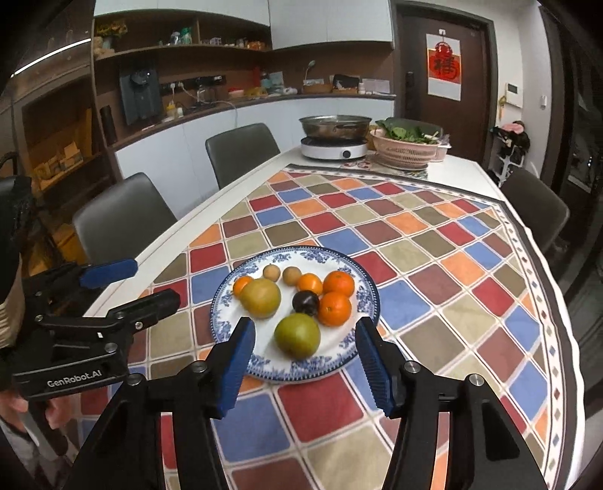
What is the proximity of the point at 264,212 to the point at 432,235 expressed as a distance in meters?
0.357

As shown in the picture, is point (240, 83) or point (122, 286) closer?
point (122, 286)

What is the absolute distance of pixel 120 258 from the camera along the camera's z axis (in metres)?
0.639

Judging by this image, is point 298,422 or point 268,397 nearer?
point 298,422

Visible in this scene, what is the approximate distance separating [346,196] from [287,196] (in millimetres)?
143

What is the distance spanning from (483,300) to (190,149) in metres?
1.282

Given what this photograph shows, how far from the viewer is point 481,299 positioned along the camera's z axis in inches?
10.80

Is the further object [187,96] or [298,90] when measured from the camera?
[298,90]

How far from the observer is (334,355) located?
233 millimetres

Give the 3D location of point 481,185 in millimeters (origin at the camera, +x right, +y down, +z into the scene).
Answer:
(610, -256, 603)

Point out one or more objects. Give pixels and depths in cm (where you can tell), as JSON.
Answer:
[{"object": "yellow pear", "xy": [261, 297], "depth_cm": 26.4}, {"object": "green apple", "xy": [297, 336], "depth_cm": 22.0}, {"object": "hot-pot cooker", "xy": [334, 141], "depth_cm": 72.2}, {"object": "blue-and-white plate", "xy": [351, 351]}, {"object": "dark plum", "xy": [305, 302], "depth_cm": 25.0}]

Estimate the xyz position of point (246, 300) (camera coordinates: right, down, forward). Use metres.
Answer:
(-0.070, 0.048, 0.268)

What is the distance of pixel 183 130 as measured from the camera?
0.911 m

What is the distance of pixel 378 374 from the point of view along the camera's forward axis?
7.5 centimetres

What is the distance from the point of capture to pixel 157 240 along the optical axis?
45.8 cm

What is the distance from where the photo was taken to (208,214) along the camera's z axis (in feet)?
1.733

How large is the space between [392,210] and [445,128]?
2.037m

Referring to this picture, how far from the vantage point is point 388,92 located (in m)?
1.538
